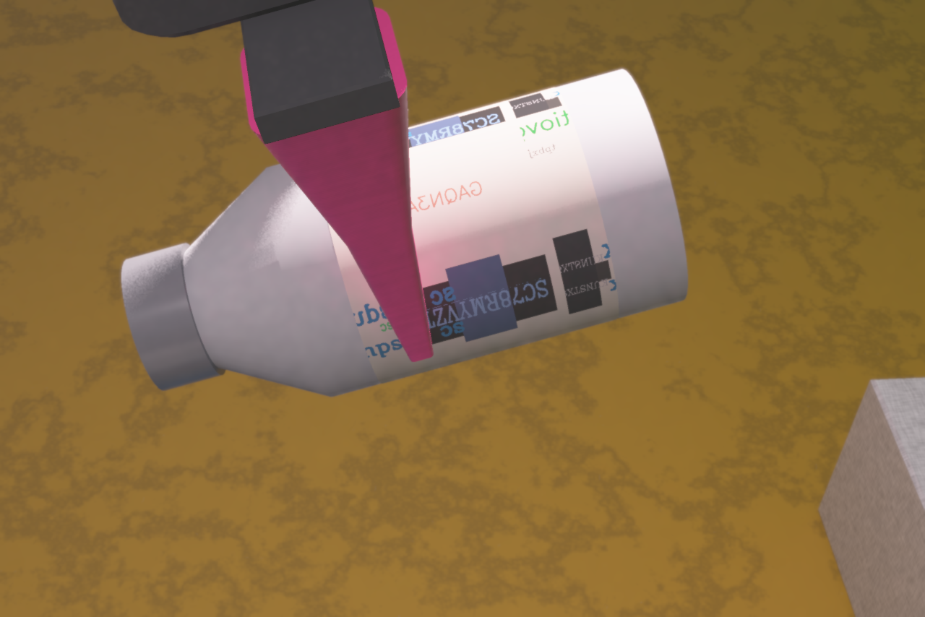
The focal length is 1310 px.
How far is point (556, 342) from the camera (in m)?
1.877
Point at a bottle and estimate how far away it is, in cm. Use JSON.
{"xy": [489, 242], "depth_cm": 26.0}
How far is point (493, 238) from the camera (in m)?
0.260
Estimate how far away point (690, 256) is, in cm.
202.0
